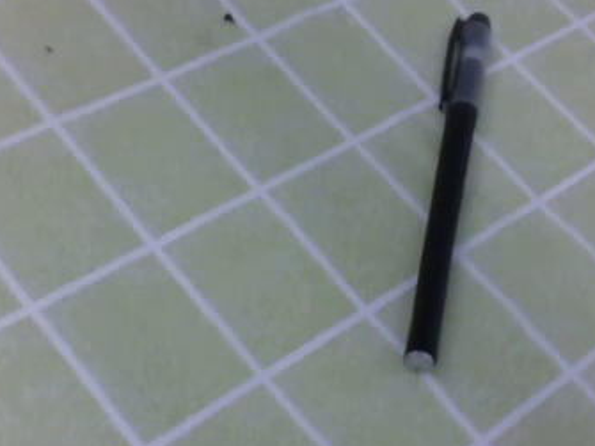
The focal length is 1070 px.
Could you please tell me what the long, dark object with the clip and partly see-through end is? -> It is a black pen with its cap on.
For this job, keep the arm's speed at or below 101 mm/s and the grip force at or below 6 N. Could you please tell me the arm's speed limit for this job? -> 101 mm/s
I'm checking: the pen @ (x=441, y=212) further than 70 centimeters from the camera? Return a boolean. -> False
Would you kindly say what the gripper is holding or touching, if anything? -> Nothing visible; no gripper is in view
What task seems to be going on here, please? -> Unclear, possibly picking up the pen
